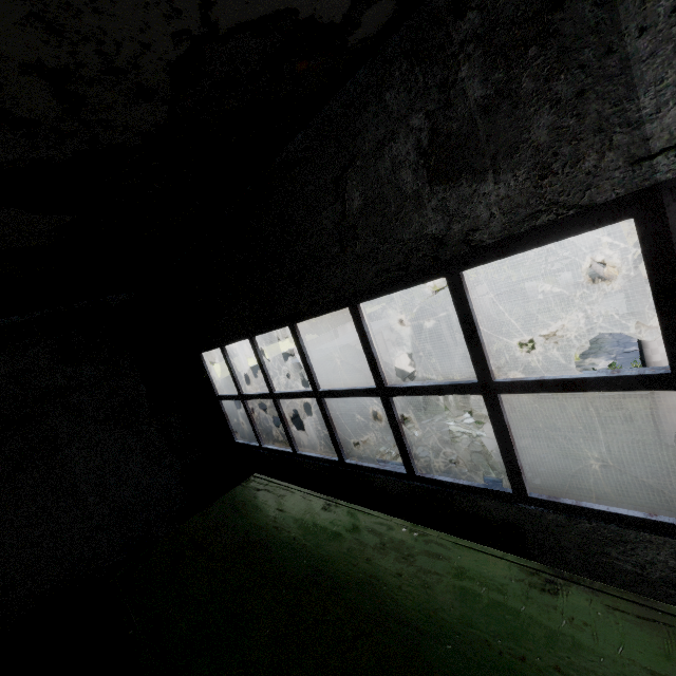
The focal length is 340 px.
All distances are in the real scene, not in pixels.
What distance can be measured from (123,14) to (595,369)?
554 inches

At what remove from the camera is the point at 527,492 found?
3238 mm

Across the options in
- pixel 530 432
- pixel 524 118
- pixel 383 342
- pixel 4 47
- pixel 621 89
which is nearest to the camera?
pixel 4 47

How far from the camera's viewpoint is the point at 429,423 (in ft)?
37.9

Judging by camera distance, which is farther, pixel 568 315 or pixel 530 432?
pixel 568 315

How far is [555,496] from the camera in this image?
3121 millimetres

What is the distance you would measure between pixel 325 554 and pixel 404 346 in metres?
12.1

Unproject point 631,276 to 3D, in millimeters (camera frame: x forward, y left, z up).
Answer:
(6688, -5799, 1223)

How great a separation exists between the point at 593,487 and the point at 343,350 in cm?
777

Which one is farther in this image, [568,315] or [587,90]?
[568,315]

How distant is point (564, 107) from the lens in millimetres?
2133

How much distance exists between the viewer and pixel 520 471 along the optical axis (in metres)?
3.22

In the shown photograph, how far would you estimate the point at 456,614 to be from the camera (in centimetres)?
212

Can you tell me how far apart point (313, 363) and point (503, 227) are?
3.21 metres

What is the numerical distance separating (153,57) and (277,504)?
14.1 ft

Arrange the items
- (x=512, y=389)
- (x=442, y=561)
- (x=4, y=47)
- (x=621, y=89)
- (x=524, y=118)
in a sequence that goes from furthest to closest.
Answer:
1. (x=512, y=389)
2. (x=442, y=561)
3. (x=524, y=118)
4. (x=621, y=89)
5. (x=4, y=47)

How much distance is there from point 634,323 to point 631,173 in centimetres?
657

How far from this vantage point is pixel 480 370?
3.16 metres

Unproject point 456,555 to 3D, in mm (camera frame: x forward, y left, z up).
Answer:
(2537, -892, -1629)

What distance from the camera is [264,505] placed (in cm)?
419

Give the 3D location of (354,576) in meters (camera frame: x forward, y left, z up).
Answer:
(2.68, -0.13, -1.89)

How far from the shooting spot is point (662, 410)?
7047 mm

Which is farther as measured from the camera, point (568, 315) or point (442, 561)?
point (568, 315)
